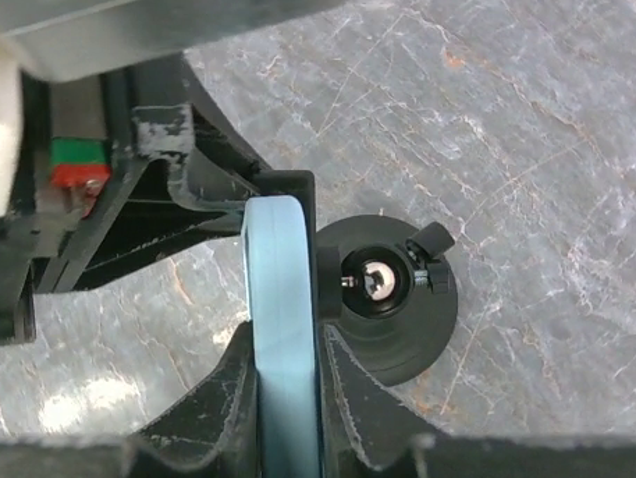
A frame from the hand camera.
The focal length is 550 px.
Query: Quick check: how far is the spot at pixel (x=414, y=98) from the phone stand at pixel (x=405, y=329) in cm? Tell me briefly.
Result: About 17.9 cm, straight-line.
Query: Need depth of the spot at pixel (x=352, y=28) from the camera. Answer in cm. Tell me briefly.
Result: About 43.9 cm.
Query: How far from the spot at pixel (x=496, y=315) is the spot at pixel (x=255, y=42) in cm? Tell me briefly.
Result: approx 27.8 cm
Query: As seen in the photo, which lies farther from the camera: the spot at pixel (x=281, y=282) or the phone stand at pixel (x=405, y=329)? Answer in a sentence.
Result: That would be the phone stand at pixel (x=405, y=329).
Query: What is the direct line distance between the spot at pixel (x=352, y=28) and the spot at pixel (x=281, y=282) in cm? Answer in a sentence.
Result: It comes to 37.5 cm.
Query: Please report the distance between the lens and the spot at pixel (x=402, y=110). Answer in cm. Answer in a sentence.
Result: The camera is 41.4 cm from the spot at pixel (x=402, y=110).
Query: Please tell me whether the spot at pixel (x=255, y=42) or the spot at pixel (x=188, y=138) is farther from the camera. Answer in a sentence.
Result: The spot at pixel (x=255, y=42) is farther.
Query: From the spot at pixel (x=188, y=138), how far is the spot at pixel (x=402, y=110) in cm? Tell me briefly.
Result: Looks like 34.4 cm.
